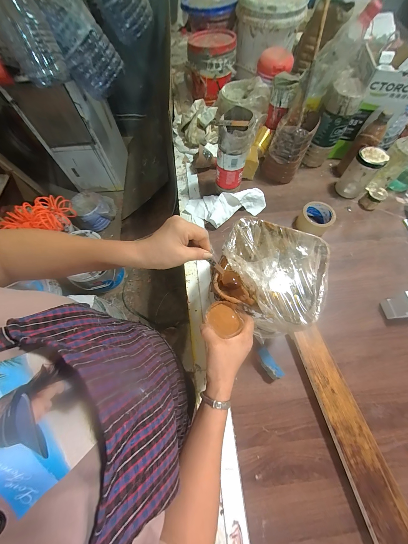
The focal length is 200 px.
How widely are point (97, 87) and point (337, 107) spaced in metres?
1.158

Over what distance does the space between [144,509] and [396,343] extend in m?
0.629

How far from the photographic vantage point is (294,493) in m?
0.393

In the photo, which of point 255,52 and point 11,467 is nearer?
point 11,467

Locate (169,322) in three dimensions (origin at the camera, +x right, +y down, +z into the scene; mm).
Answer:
(-251, 362, 1426)

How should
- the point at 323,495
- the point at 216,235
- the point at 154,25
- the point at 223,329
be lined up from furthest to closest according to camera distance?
1. the point at 154,25
2. the point at 216,235
3. the point at 323,495
4. the point at 223,329

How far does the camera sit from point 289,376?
1.564ft

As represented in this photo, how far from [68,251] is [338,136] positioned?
84.1 cm

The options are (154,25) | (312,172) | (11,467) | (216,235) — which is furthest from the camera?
(154,25)

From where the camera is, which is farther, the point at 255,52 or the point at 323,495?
the point at 255,52

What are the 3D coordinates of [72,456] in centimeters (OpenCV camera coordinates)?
(-11.0, 15.3, 16.5)

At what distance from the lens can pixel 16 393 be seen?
6.58 inches

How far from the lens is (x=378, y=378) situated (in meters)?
0.473

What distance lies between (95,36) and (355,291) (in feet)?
4.641

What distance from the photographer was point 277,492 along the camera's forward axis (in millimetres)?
392

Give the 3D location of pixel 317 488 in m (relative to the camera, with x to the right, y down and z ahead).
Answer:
(0.224, 0.426, 0.395)

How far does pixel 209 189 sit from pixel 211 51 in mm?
517

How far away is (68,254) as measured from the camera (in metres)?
0.295

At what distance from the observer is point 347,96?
545 millimetres

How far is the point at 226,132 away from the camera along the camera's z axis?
1.620ft

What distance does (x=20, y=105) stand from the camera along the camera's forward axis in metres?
1.221

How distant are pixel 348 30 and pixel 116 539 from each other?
980 mm

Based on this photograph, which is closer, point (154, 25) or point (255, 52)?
point (255, 52)
